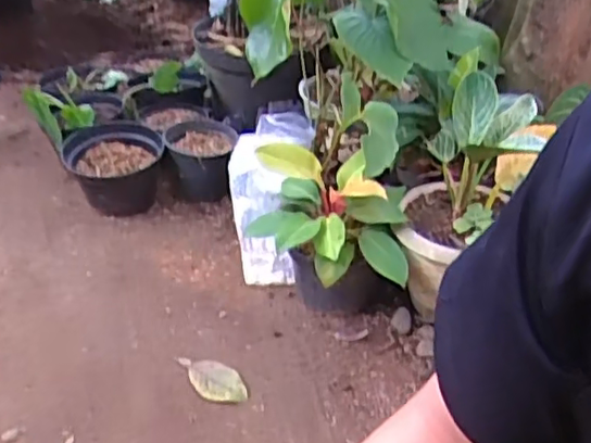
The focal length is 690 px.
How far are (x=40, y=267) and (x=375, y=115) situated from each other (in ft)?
2.069

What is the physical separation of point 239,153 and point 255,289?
0.763ft

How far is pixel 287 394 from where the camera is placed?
0.952 metres

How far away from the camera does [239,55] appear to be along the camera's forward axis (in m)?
1.411

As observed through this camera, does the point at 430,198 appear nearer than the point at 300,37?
Yes

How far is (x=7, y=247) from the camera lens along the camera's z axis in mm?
1231

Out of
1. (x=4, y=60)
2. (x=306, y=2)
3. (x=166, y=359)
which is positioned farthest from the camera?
(x=4, y=60)

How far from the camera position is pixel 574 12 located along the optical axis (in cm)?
108.7

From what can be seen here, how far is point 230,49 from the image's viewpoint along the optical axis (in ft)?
4.658

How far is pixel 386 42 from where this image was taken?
3.350 ft

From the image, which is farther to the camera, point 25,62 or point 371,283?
point 25,62

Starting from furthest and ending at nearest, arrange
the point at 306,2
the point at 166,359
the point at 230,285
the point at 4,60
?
1. the point at 4,60
2. the point at 306,2
3. the point at 230,285
4. the point at 166,359

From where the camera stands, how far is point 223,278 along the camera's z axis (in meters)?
1.145

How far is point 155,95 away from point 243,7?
472mm

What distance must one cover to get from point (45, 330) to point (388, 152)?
1.899 ft

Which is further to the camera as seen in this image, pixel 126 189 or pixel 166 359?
pixel 126 189

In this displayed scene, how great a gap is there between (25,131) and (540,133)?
114.3 cm

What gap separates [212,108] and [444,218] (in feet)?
2.229

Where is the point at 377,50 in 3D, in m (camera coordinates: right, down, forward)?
(0.122, -0.255, 1.019)

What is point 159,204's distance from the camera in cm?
132.1

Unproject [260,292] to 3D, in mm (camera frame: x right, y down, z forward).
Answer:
(-57, 116, 1125)

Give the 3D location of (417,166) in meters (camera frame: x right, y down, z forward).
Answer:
(0.207, -0.093, 1.154)

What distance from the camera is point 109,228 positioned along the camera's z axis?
125.6 centimetres
